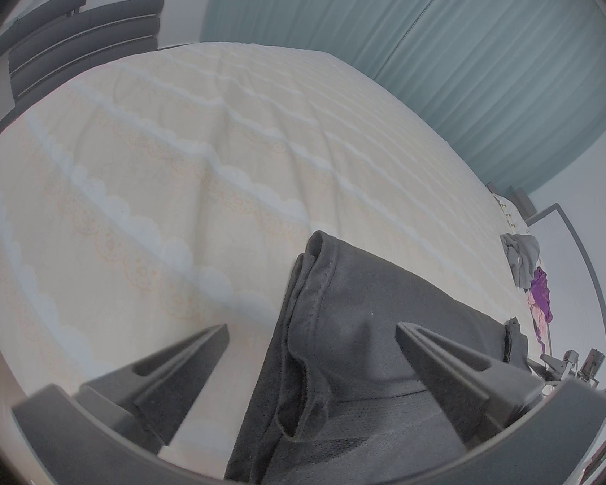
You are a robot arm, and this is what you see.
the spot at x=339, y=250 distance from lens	0.14 m
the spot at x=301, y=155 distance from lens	0.19 m
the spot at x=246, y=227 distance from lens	0.13 m
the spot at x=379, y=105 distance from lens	0.48 m
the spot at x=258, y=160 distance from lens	0.16 m
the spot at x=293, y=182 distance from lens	0.16 m
